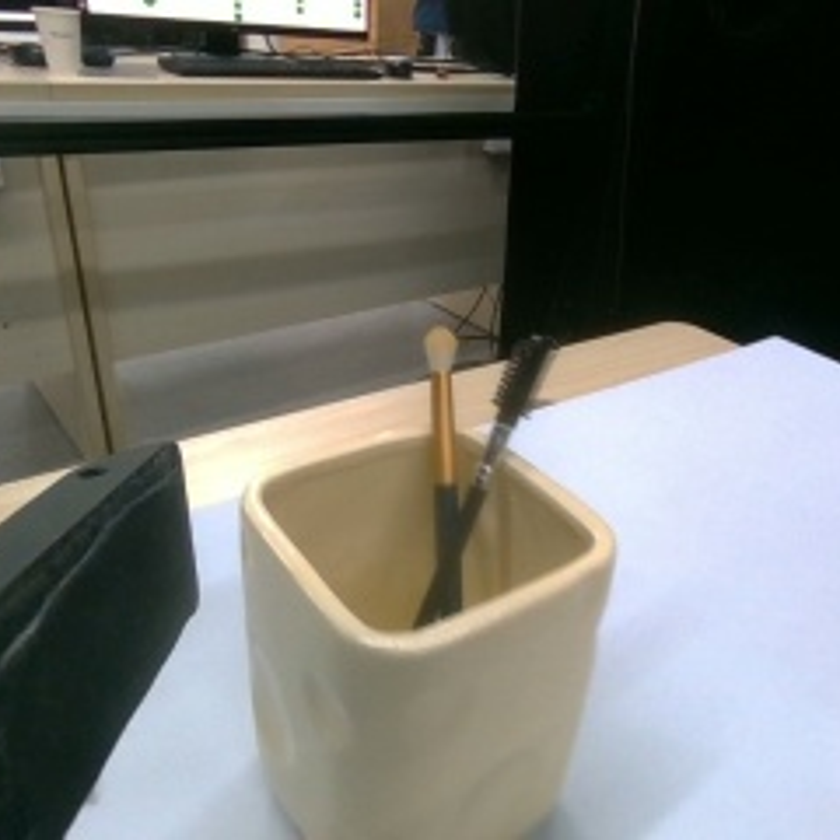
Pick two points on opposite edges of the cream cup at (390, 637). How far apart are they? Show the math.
Real size: about 9.3 cm
Endpoints: (250, 637), (593, 637)
Size in the image = 593 - 250 = 343 px
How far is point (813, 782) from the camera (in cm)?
26.6
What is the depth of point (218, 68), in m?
1.37
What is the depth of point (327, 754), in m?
0.19
